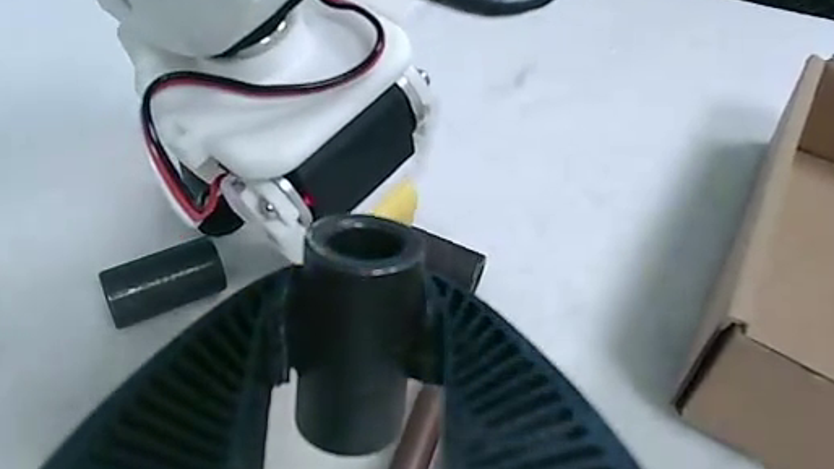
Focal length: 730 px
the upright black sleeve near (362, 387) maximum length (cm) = 3.9
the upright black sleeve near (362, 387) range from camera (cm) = 11.1
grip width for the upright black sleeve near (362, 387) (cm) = 2.2
